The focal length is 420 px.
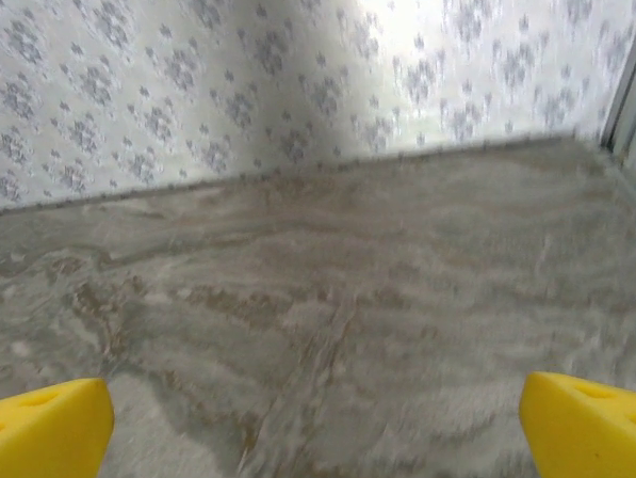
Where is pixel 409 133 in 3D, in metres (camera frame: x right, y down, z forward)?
(0.124, -0.142, 0.564)

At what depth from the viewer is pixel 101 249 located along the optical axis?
0.549 metres

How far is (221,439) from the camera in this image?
1.118 ft

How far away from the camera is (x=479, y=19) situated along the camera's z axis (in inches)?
18.35

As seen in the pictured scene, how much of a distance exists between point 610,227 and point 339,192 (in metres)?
0.302

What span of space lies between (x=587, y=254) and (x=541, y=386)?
15.26 inches

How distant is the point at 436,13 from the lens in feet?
1.517

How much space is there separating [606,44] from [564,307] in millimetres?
328

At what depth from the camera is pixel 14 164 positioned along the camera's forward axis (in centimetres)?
61.2

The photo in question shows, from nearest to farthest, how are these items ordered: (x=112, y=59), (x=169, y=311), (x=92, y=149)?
1. (x=169, y=311)
2. (x=112, y=59)
3. (x=92, y=149)

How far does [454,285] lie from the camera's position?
409 mm

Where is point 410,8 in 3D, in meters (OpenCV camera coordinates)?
(0.103, -0.256, 0.459)

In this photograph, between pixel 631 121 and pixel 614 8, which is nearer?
pixel 614 8

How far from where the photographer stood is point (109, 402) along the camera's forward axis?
0.301 feet

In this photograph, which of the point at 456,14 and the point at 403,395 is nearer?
the point at 403,395

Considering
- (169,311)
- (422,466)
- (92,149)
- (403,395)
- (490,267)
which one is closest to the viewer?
(422,466)

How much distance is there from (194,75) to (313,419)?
16.60 inches

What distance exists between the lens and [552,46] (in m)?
0.483

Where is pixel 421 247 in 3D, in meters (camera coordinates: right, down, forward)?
(0.112, 0.009, 0.454)

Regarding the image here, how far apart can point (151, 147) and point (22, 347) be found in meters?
0.298

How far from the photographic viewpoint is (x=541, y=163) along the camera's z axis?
516 millimetres

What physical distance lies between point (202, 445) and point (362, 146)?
413 millimetres

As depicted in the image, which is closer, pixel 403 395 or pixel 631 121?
pixel 403 395
